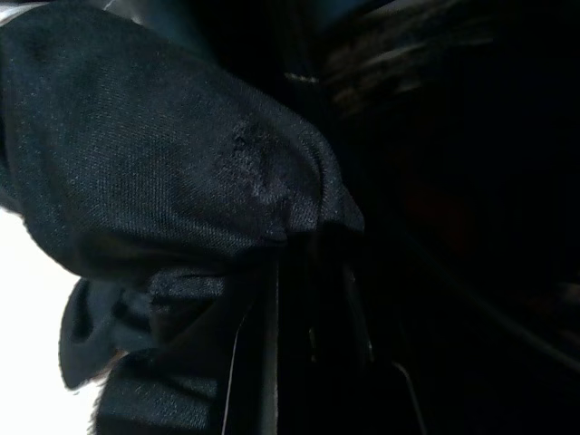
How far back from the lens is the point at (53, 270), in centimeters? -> Approx. 18.9 centimeters
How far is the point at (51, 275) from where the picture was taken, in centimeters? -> Approx. 18.7 centimeters
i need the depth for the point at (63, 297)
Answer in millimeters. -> Approx. 183 millimeters
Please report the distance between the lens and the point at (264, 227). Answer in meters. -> Approx. 0.108 meters
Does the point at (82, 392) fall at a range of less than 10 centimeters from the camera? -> No
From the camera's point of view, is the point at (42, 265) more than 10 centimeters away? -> Yes
